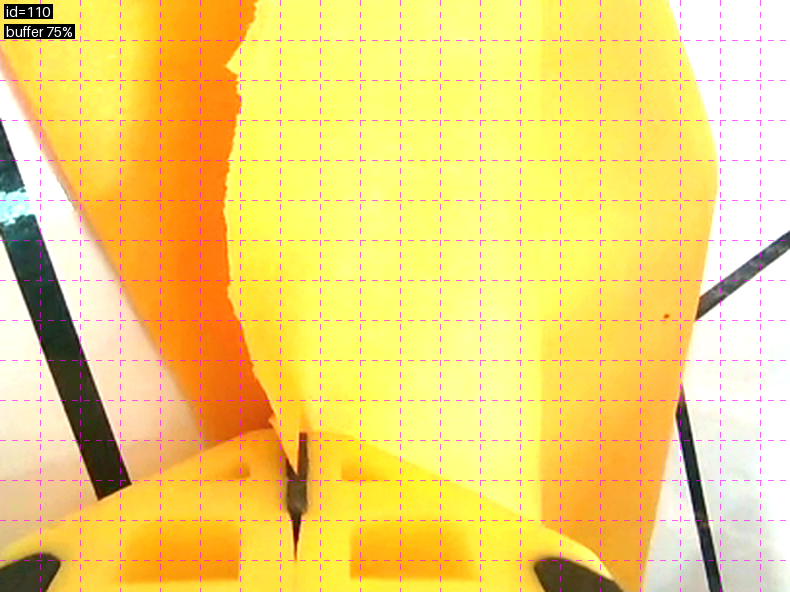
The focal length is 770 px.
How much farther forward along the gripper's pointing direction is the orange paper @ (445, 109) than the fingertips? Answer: 23 mm
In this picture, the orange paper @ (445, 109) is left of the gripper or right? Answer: right
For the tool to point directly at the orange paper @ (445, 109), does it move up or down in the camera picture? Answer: up
